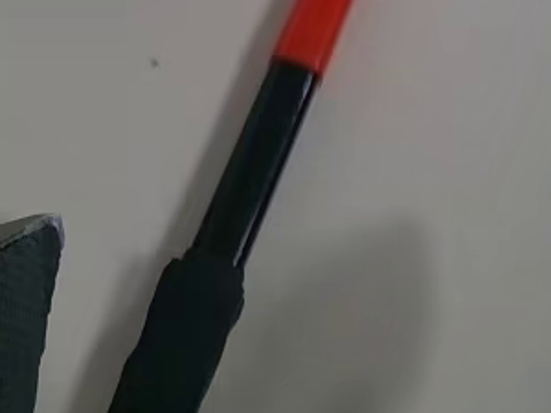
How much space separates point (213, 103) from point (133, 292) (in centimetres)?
3.6

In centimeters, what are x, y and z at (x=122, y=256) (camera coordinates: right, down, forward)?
(-2.6, 0.8, 12.1)

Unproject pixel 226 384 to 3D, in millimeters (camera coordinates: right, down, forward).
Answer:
(-8, 29, 118)

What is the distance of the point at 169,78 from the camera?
12.8 cm

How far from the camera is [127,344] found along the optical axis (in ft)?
0.389

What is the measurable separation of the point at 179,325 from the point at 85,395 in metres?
0.020

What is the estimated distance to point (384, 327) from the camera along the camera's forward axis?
0.121m

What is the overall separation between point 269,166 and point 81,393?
48mm

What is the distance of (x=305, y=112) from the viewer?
12.8 centimetres

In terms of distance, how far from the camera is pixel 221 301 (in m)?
0.114

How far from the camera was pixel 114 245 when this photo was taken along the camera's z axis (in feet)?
0.399

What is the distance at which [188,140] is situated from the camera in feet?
0.414

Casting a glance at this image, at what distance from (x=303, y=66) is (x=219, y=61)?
16 millimetres

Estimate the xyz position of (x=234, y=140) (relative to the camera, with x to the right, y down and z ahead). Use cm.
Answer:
(-0.7, -1.2, 12.7)

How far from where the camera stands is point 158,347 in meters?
0.111

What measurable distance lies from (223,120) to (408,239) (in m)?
0.038

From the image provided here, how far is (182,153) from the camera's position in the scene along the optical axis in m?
0.126

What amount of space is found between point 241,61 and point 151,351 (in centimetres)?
5.3
